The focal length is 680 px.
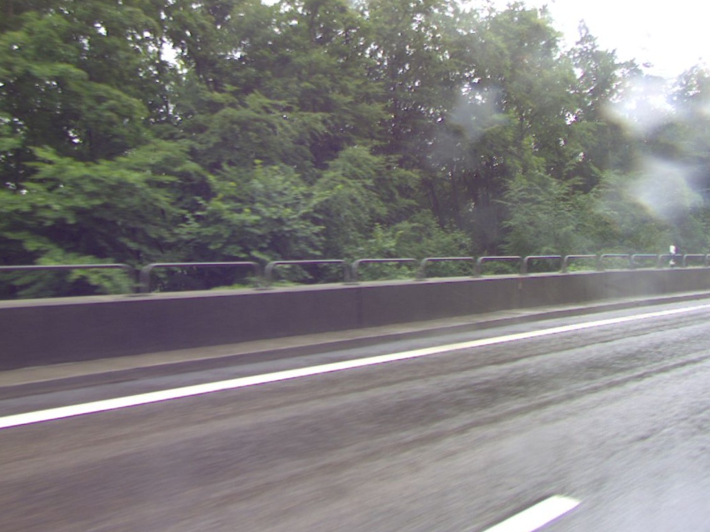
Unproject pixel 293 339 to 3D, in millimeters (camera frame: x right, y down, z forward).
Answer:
(-900, 1018, 9798)

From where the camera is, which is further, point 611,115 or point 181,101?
point 611,115

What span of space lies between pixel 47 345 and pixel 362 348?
14.7 ft

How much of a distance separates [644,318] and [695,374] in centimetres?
661

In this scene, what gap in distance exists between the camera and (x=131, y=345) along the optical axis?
817 centimetres

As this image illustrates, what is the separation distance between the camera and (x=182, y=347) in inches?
342

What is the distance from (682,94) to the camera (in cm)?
5144

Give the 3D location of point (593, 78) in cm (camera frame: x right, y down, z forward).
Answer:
(1562, -1209, 4873)

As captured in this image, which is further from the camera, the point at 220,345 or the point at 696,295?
the point at 696,295

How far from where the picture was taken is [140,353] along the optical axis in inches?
319

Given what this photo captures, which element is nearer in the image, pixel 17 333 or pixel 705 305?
pixel 17 333

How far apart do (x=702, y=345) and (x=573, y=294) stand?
19.6 feet

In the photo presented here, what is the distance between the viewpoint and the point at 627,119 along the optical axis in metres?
47.1

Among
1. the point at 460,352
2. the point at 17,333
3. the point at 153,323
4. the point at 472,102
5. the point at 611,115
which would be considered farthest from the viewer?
the point at 611,115

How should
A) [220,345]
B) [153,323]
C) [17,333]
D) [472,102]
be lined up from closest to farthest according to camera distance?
[17,333], [153,323], [220,345], [472,102]

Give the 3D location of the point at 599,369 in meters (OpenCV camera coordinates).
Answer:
(2.91, 1.21, 9.02)

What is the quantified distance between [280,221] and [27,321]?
10.5m

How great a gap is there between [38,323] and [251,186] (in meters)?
11.1

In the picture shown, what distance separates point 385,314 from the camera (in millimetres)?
11997

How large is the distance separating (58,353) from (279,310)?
138 inches

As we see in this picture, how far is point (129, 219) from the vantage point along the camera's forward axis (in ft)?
56.0

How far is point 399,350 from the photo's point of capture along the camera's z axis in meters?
9.83

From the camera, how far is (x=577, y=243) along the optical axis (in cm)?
3262
